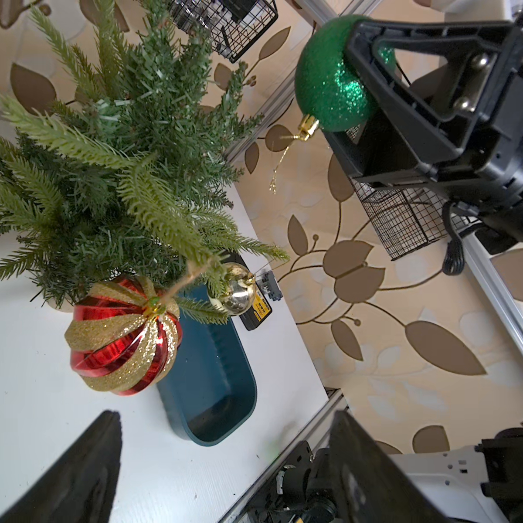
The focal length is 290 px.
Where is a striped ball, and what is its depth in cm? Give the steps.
Location: (123, 334)
Edge pixels: (73, 318), (176, 352)
Size in pixels = √((176 − 73)² + (352 − 318)²) = 108 px
Actual size ≈ 6.8 cm
Depth = focal length × actual size / size in pixels = 290 × 6.8 / 108 = 18.3 cm
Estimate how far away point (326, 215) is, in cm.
77.0
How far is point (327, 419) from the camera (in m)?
0.706
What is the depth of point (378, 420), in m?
0.737
